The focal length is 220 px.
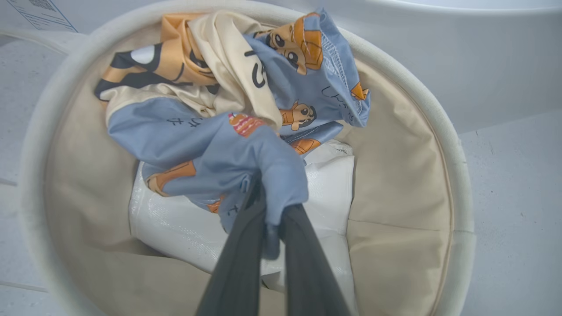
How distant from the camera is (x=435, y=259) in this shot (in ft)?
0.533

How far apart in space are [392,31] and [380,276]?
209 mm

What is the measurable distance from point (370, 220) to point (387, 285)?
0.059 meters

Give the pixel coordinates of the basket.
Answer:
[456,184]

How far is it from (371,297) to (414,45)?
0.219m

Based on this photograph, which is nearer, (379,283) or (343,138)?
(379,283)

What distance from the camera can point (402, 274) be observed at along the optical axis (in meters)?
0.178

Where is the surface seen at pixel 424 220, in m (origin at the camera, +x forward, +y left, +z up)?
(0.178, -0.120, -0.057)

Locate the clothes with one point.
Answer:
(220, 149)

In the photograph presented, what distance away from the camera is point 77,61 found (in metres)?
0.143

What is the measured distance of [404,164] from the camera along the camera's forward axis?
7.74 inches

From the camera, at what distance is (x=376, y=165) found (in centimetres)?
22.6

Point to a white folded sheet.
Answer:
[176,223]

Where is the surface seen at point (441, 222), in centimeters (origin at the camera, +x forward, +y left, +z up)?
(16.6, -12.6, -5.5)

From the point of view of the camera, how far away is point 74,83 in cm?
14.6

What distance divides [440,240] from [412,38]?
15.8cm

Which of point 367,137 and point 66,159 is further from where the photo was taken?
point 367,137

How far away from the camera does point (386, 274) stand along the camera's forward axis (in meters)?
0.190

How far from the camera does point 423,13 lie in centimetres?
15.2
